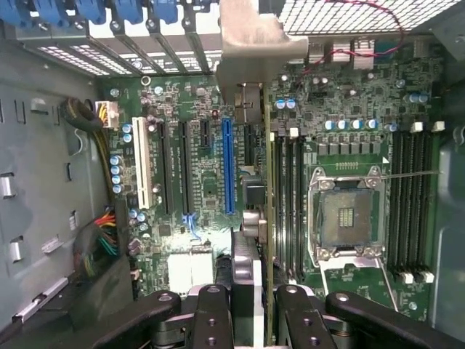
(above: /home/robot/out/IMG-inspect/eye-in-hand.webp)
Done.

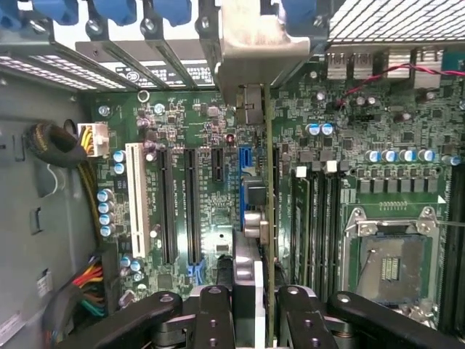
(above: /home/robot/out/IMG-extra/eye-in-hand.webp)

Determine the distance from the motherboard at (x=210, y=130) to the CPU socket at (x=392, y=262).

about 17.9 centimeters

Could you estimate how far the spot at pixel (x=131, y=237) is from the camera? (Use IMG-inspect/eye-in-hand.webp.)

about 28.9 centimeters

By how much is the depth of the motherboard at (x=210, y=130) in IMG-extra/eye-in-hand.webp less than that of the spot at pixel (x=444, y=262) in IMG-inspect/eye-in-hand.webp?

6.3 centimeters

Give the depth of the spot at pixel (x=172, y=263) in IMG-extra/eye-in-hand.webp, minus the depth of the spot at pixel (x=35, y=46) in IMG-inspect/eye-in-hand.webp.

5.8 centimeters

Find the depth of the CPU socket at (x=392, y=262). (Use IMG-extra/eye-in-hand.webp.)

about 22.8 centimeters

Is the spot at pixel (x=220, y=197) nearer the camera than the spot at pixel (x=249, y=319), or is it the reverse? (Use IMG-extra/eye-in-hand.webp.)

the spot at pixel (x=249, y=319)

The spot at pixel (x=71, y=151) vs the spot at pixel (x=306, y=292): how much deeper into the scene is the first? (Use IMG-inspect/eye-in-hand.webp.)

about 12.4 centimeters

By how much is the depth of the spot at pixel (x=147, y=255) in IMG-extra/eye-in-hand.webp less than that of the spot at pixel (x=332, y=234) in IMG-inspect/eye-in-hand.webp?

5.8 centimeters

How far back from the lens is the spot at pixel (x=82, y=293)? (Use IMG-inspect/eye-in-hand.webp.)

about 19.6 centimeters

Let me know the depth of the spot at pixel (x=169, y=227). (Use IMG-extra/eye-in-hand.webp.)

about 22.3 centimeters

